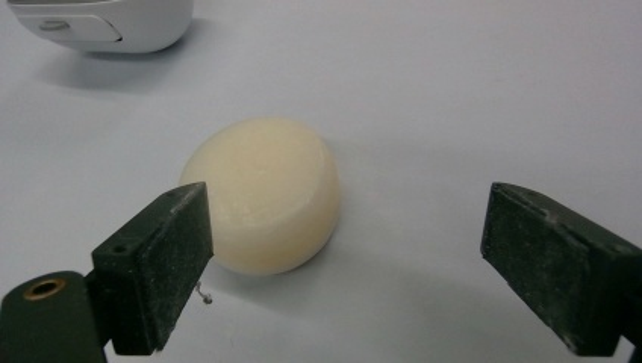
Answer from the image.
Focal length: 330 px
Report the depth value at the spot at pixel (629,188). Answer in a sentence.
That's 0.135 m.

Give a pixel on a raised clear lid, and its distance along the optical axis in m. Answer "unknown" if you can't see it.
unknown

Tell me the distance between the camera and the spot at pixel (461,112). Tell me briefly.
Around 0.172 m.

